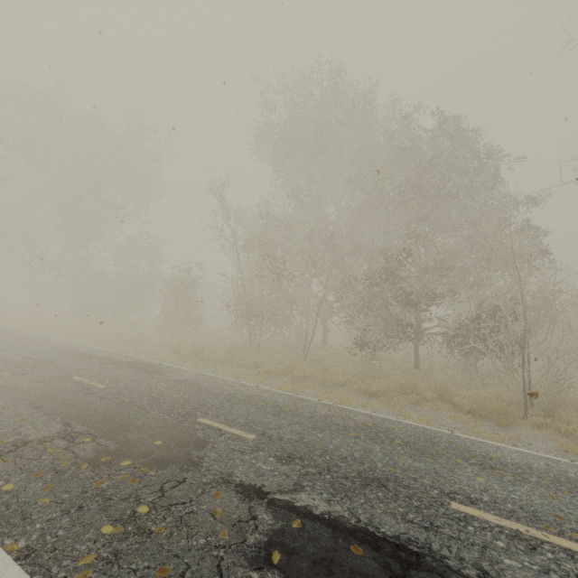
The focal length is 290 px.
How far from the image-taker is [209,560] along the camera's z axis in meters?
3.09

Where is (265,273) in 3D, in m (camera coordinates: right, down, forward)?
(-1.30, -0.89, 16.27)

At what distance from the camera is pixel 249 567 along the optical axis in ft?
9.97

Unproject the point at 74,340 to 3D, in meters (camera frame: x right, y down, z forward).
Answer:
(-12.23, 2.91, 16.48)

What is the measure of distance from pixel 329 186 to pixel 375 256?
8045 millimetres

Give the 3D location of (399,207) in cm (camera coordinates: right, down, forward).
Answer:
(554, -409, 1446)

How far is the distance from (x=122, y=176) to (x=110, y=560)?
27.6 metres

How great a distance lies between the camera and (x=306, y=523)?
12.1 feet

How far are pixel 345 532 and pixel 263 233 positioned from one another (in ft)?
49.9

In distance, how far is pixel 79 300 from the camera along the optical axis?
82.9ft

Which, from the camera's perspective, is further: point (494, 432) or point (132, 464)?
point (494, 432)

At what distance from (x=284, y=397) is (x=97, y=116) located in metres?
26.7

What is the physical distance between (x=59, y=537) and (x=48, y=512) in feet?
1.72

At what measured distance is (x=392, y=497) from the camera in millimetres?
4352

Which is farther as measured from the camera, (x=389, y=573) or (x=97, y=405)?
(x=97, y=405)

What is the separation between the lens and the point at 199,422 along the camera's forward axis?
6.36 m

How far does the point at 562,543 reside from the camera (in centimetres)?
372

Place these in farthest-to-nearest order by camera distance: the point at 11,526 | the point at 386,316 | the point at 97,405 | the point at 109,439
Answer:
the point at 386,316, the point at 97,405, the point at 109,439, the point at 11,526

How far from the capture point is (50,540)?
320 centimetres

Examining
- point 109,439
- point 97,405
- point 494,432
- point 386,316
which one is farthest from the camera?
point 386,316

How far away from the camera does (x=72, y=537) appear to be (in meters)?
3.25

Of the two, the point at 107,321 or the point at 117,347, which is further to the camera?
the point at 107,321

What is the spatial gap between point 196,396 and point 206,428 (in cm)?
218
